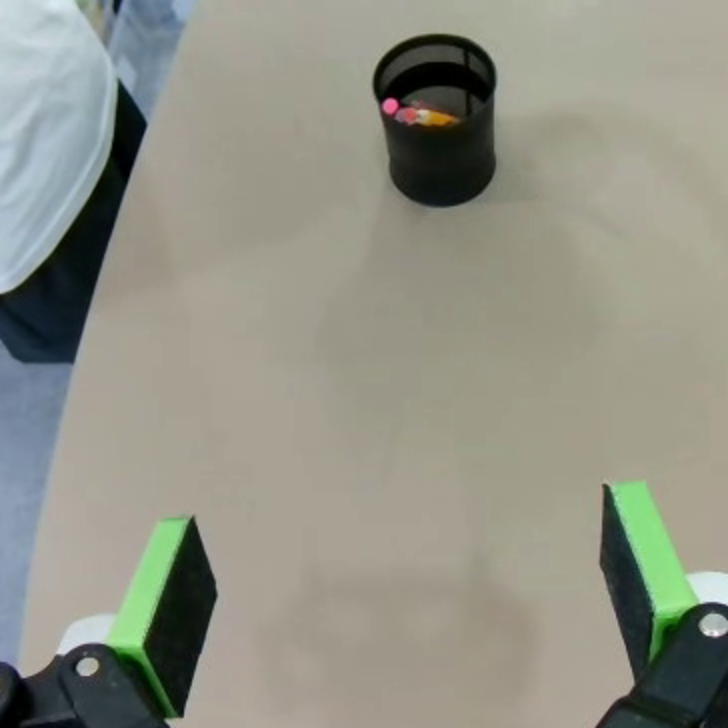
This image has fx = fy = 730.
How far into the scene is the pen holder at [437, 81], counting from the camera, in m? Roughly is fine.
0.50

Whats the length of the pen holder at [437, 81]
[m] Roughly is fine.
0.12

